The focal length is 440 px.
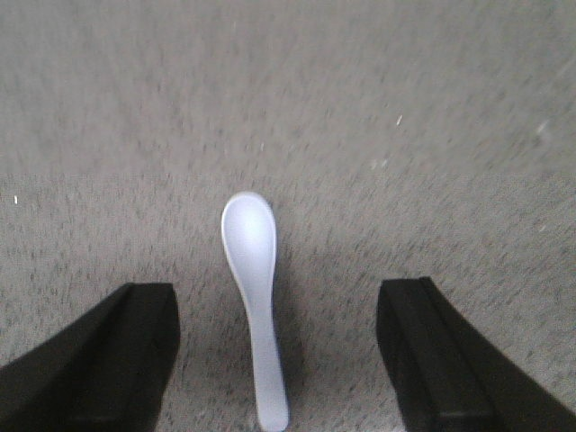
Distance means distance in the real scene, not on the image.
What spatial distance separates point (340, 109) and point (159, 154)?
0.496 ft

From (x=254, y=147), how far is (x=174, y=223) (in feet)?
0.28

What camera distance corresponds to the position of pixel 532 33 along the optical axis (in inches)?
15.90

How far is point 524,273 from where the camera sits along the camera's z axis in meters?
0.31

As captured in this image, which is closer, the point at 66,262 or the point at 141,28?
the point at 66,262

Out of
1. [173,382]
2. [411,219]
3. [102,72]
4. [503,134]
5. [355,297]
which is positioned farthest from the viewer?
[102,72]

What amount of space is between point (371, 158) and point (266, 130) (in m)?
0.09

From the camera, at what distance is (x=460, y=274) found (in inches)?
12.09

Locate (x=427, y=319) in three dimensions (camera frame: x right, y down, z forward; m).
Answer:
(0.031, 0.025, 0.092)

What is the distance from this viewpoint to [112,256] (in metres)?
0.31

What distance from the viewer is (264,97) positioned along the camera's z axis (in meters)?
0.37

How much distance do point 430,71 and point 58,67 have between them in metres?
0.32

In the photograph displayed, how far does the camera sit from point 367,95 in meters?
0.37

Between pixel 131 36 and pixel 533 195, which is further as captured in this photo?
pixel 131 36

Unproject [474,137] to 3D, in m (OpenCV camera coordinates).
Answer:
(0.156, -0.048, 0.354)

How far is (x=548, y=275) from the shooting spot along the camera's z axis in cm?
30.6

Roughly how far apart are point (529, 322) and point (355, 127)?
18.4 centimetres

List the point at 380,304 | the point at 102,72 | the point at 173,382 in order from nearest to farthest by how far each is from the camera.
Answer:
the point at 380,304 < the point at 173,382 < the point at 102,72

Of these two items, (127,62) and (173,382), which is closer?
(173,382)

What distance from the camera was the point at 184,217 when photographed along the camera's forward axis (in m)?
0.33

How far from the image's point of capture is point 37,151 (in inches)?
13.87

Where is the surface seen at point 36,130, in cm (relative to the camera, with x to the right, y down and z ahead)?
(-19.5, -5.5, 36.1)

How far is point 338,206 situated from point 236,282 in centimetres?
9.3
